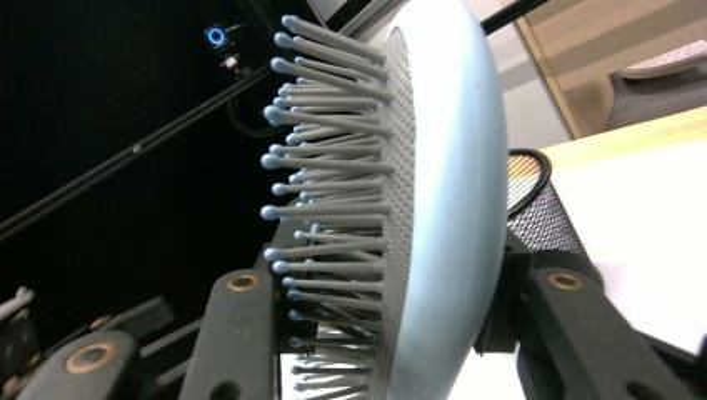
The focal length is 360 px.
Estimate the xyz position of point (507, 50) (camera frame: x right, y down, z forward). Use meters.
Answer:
(0.552, -0.530, 1.283)

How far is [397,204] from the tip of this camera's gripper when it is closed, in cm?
4.3

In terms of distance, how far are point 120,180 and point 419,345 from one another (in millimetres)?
1384

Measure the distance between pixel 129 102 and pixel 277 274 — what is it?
1412mm

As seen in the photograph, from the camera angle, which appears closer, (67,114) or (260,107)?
(67,114)

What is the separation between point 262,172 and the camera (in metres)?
1.507

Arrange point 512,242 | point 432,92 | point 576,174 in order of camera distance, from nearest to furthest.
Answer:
1. point 432,92
2. point 512,242
3. point 576,174

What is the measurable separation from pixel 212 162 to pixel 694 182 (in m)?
1.385

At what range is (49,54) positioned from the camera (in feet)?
3.696

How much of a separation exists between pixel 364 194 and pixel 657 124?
1.407 feet

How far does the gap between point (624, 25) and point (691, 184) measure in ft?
3.699

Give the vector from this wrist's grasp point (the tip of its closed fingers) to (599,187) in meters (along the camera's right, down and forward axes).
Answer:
(0.205, -0.017, 0.199)

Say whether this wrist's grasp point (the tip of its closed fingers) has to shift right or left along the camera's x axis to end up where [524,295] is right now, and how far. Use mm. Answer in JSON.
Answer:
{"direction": "right", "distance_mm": 28}

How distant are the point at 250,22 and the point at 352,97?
158.7 centimetres

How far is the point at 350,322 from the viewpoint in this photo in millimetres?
83

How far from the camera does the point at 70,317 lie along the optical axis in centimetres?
112.7

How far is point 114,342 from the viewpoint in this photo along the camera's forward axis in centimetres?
6.2

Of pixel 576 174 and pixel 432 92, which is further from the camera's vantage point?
pixel 576 174

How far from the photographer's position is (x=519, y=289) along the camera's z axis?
7.8 centimetres

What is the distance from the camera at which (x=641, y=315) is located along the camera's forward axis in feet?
0.668

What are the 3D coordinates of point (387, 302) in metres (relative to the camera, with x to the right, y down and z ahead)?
(0.007, 0.021, 0.074)

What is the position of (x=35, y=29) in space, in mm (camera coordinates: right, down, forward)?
(-978, -526, 1113)

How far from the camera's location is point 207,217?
1.363 metres

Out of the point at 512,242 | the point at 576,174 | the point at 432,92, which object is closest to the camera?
the point at 432,92

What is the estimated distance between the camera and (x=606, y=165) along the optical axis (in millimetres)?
329

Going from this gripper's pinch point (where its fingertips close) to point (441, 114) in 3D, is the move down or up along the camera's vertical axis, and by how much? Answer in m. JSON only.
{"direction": "up", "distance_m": 0.020}

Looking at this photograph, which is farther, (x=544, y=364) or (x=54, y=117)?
(x=54, y=117)
